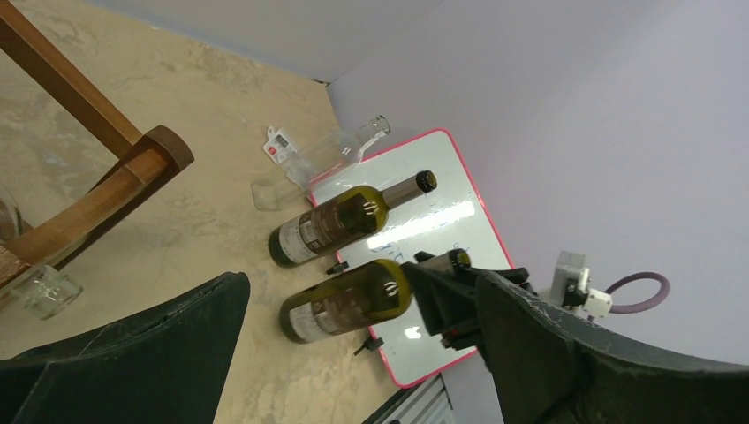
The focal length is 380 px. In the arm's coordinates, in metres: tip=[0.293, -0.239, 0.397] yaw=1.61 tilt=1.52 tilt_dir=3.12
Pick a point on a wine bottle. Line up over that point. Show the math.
Wine bottle: at (350, 216)
Where the gripper would land: (44, 411)
Offset right in the picture ~ 0.192 m
Offset up in the picture ~ 0.246 m
Picture right, in the arm's axes = (cos(yaw), sin(yaw)) = (cos(1.61), sin(1.61)) = (-0.039, 0.999)
Picture up, in the arm's axes = (-sin(yaw), cos(yaw)) = (-0.999, -0.039)
Move = offset right * picture right + offset up * picture up = 0.192 * (-0.039, 0.999) + 0.246 * (-0.999, -0.039) = (-0.253, 0.182) m
Target = tip + move = (0.293, -0.239) + (-0.253, 0.182) = (0.040, -0.057) m
Length of the move = sqrt((-0.253)**2 + 0.182**2) = 0.312 m
Lined up before the move (within 0.02 m)? 0.312 >= 0.02, so no
